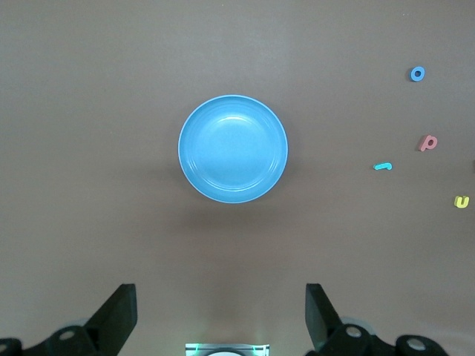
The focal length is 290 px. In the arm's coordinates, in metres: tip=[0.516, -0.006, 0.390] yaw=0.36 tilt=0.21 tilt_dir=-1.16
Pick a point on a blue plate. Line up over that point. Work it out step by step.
Blue plate: pixel (233, 140)
Spot straight below the gripper: (231, 153)
Offset right in the image ≈ 0.004 m
Offset up in the image ≈ 0.024 m
Image right, in the arm's axes = (cos(yaw), sin(yaw)) = (cos(0.36), sin(0.36)) = (0.936, 0.352)
Image up, in the arm's axes = (-sin(yaw), cos(yaw)) = (-0.352, 0.936)
Move = offset right × image right + offset up × image up = 0.004 × (0.936, 0.352) + 0.024 × (-0.352, 0.936) = (-0.005, 0.024) m
Goal = tip + move = (0.516, -0.006) + (-0.005, 0.024) = (0.511, 0.018) m
Length of the move = √((-0.005)² + 0.024²) = 0.025 m
Lined up before the move (within 0.02 m)? 0.025 ≥ 0.02, so no
